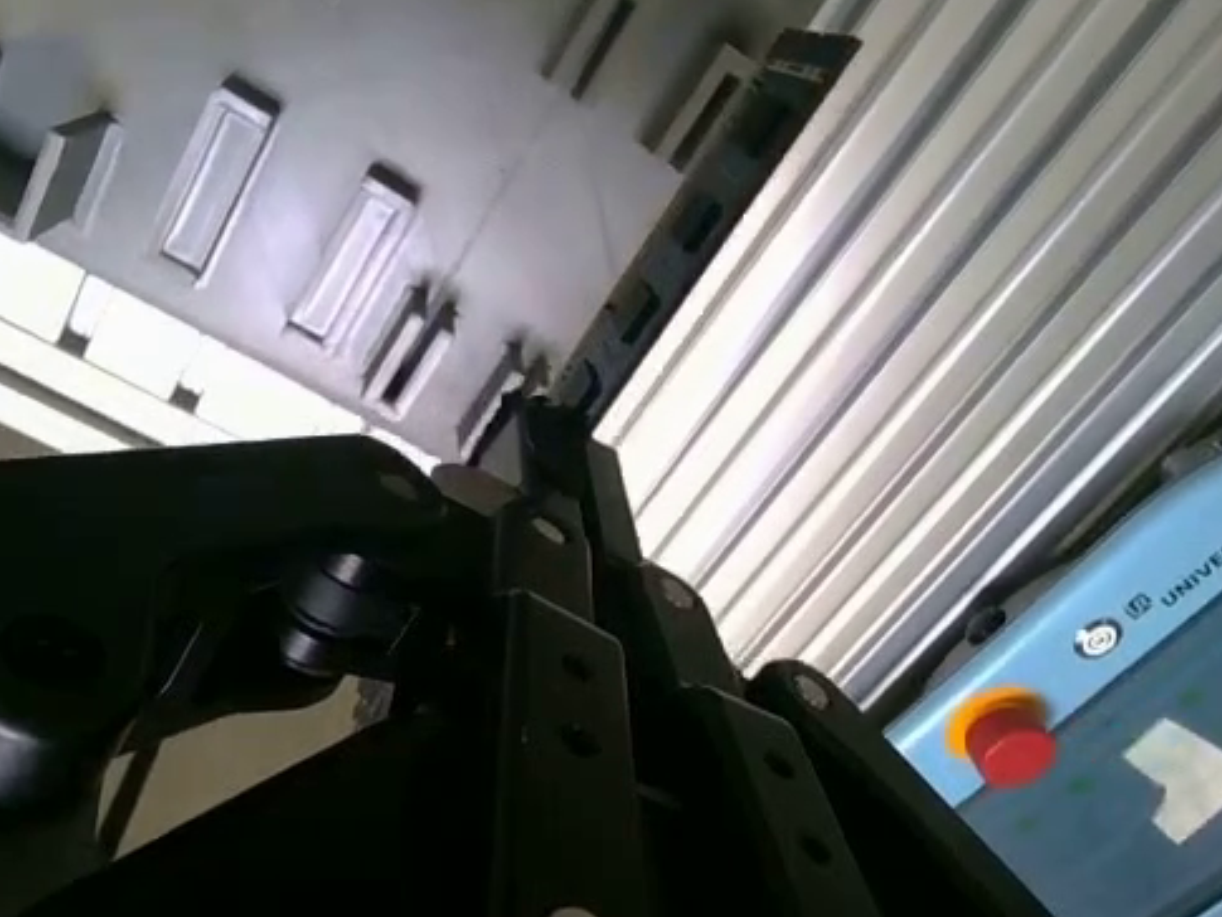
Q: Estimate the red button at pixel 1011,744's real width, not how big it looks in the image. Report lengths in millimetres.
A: 26 millimetres
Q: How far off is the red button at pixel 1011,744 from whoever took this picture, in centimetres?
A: 35.4 centimetres
